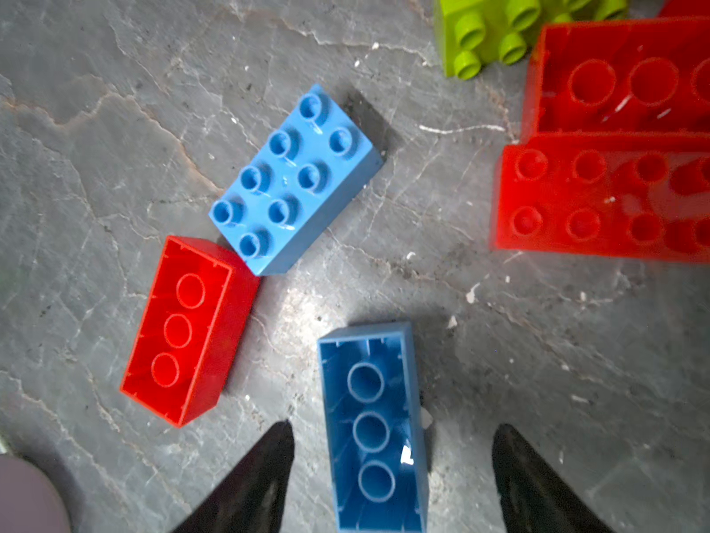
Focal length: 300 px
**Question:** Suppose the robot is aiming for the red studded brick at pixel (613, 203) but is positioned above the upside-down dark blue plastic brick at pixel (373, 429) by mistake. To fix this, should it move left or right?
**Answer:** right

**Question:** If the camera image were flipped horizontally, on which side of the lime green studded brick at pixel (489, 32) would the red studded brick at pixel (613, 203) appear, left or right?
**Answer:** left

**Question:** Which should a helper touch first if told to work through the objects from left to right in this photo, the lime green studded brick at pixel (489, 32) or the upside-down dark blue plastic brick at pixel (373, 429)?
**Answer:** the upside-down dark blue plastic brick

